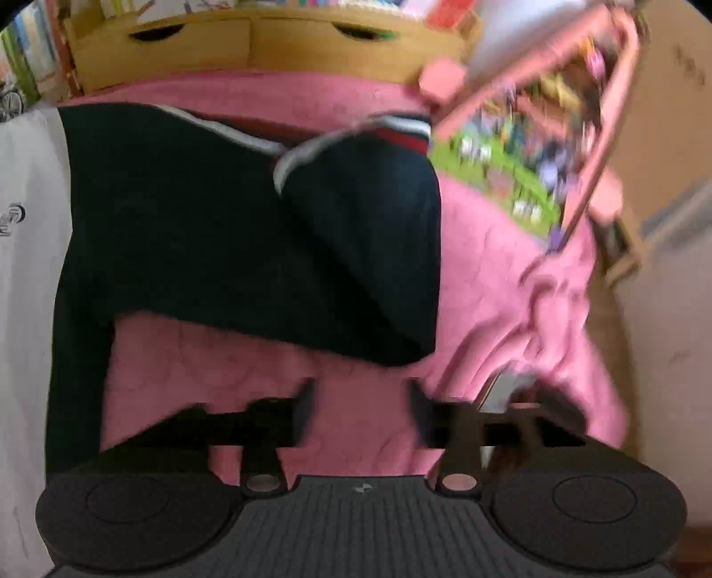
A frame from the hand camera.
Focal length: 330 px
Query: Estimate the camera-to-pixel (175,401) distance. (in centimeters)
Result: 18.1
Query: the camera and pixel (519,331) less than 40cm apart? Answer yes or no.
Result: Yes.
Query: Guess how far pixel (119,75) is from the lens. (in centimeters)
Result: 25.6
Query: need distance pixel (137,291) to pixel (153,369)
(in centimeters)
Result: 5.2
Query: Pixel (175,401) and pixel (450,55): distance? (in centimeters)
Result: 43.5
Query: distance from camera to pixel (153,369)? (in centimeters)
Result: 18.5
